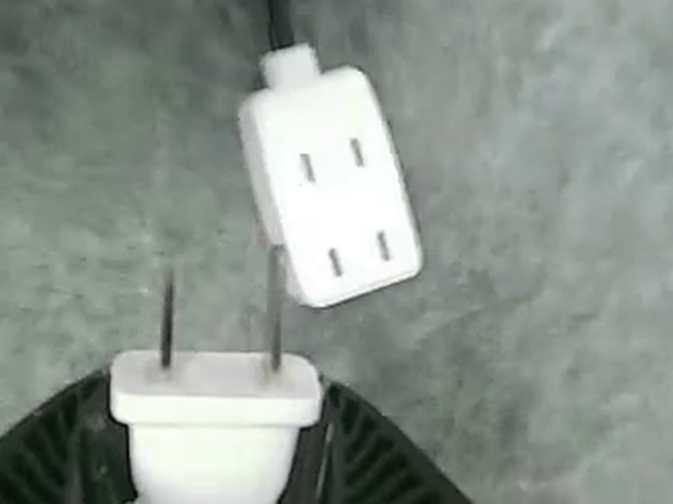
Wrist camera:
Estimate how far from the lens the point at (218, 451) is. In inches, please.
4.8 inches
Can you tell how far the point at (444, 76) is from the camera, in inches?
9.4 inches
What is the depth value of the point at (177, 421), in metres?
0.119 metres
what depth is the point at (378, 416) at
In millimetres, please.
123 millimetres
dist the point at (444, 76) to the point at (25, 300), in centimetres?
11.7 centimetres
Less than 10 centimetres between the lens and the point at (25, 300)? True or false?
False
